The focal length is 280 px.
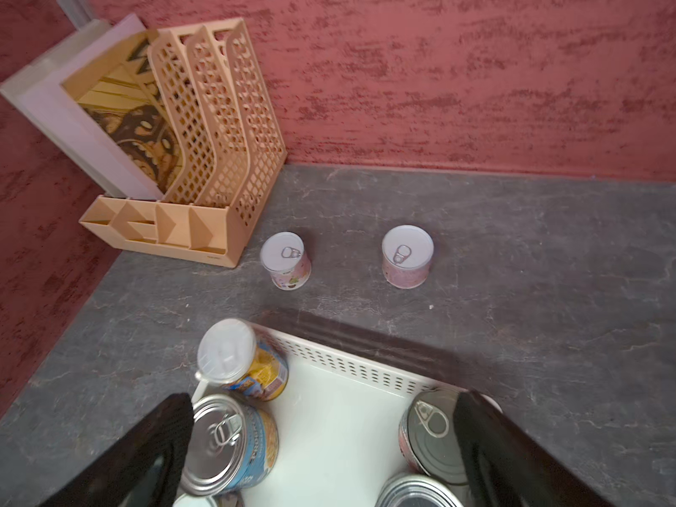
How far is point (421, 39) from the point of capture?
0.450 meters

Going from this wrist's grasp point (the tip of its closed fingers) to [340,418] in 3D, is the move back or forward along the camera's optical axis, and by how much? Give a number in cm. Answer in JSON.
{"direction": "forward", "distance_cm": 29.0}

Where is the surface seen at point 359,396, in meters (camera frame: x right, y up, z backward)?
(0.028, -0.183, -0.398)

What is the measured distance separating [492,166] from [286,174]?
439mm

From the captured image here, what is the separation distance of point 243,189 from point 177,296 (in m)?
0.230

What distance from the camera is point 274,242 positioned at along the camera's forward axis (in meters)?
0.485

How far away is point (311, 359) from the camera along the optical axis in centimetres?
40.7

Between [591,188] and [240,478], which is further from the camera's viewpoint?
[591,188]

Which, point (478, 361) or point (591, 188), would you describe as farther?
point (591, 188)

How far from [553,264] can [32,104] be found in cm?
84.4

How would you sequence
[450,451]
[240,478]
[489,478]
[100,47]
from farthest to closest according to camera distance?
[100,47], [240,478], [450,451], [489,478]

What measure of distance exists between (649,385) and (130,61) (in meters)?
0.897

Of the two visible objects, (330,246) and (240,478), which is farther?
(330,246)

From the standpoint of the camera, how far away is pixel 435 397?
292mm

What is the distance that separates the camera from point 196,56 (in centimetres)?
49.4

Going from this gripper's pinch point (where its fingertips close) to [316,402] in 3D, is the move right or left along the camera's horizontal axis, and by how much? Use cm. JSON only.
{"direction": "left", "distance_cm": 2.6}

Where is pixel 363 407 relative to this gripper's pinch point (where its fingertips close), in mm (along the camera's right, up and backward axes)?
(39, -144, -294)

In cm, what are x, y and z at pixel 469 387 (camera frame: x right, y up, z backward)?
(17.2, -16.4, -39.1)

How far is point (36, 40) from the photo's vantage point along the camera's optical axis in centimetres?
46.5

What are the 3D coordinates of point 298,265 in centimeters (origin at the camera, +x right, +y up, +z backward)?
(-6.6, -1.9, -46.4)

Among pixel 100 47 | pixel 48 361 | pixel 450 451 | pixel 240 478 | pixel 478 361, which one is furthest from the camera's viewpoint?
pixel 48 361

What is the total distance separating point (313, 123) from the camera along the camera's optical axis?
24.27 inches

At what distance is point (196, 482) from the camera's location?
27.7cm

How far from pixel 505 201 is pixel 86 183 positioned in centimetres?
85.1

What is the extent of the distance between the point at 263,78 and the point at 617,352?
0.698m

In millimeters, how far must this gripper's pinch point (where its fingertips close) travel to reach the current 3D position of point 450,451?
237

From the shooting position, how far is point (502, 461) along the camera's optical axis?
0.254 ft
